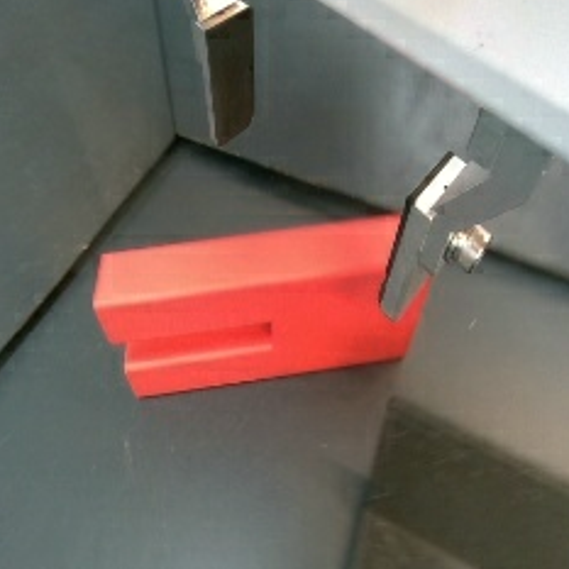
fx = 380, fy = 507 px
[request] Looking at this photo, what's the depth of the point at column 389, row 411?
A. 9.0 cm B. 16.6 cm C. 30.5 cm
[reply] B
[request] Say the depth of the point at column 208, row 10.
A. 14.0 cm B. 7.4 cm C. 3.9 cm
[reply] A
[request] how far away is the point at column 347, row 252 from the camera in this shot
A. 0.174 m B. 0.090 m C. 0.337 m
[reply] A
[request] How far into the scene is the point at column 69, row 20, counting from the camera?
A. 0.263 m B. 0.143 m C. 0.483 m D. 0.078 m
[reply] A
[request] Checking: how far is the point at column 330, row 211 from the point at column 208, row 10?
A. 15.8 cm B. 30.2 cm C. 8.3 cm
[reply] A
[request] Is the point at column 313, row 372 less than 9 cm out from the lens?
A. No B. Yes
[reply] A
